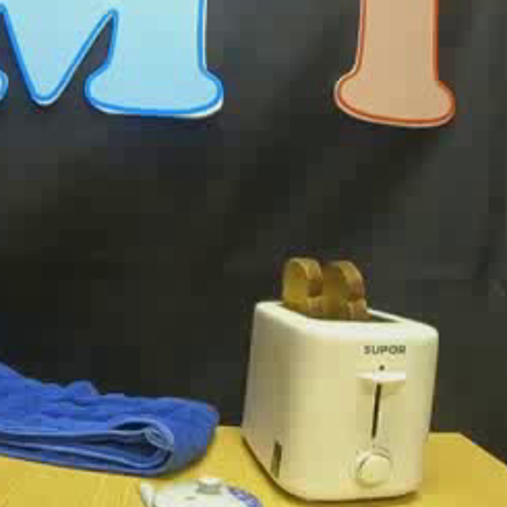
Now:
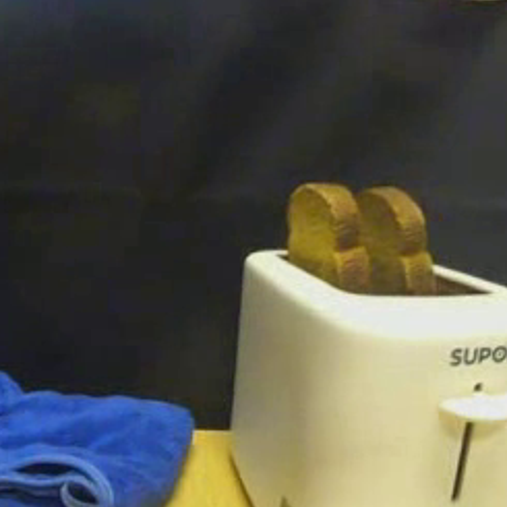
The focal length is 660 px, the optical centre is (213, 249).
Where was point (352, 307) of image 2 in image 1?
[315, 326]
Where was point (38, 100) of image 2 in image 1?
[121, 197]
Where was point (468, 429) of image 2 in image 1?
[378, 390]
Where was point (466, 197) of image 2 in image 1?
[411, 269]
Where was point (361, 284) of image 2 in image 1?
[322, 315]
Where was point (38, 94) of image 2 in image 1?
[121, 193]
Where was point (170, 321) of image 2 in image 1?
[196, 359]
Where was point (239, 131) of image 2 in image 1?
[252, 221]
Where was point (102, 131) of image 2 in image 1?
[163, 219]
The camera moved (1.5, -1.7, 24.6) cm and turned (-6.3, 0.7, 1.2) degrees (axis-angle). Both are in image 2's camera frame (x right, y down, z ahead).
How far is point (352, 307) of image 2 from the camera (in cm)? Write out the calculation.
Same point in image 1: (315, 326)
Lens distortion: too large to triangulate
Depth by eye ≈ 27.9 cm
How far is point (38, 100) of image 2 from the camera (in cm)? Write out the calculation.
Same point in image 1: (121, 197)
Lens distortion: too large to triangulate
Depth by eye ≈ 45.2 cm
